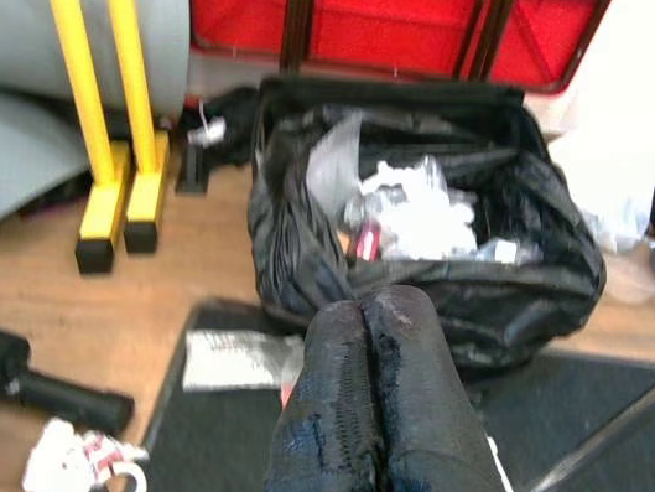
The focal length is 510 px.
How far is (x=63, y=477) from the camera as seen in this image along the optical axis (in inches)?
23.55

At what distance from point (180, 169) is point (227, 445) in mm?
625

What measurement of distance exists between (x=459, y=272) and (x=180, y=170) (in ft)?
2.256

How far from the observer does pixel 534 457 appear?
716 mm

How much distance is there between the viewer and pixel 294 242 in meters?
0.616

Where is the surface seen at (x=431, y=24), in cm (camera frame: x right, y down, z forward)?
(21.9, -46.4, 102.2)

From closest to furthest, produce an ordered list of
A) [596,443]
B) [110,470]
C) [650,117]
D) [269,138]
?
[596,443] → [110,470] → [269,138] → [650,117]

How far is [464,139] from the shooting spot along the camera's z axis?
0.830m

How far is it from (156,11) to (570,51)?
33.79 inches

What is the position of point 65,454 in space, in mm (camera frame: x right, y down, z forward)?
(-320, 254, 620)

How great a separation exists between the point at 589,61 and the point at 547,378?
756mm

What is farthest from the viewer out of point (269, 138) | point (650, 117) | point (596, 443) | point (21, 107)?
point (650, 117)

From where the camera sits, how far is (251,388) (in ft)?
2.426

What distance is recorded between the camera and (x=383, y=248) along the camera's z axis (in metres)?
0.764

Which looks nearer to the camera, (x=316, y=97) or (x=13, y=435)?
(x=13, y=435)

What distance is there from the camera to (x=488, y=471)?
67mm

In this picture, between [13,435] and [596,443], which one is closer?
[596,443]

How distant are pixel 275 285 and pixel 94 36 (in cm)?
54.4

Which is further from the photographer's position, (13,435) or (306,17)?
(306,17)

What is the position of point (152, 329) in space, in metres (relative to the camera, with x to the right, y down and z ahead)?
(-0.280, 0.133, 0.811)

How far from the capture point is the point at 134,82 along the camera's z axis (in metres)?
0.857

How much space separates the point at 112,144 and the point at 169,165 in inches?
4.84

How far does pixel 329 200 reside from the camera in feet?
2.518
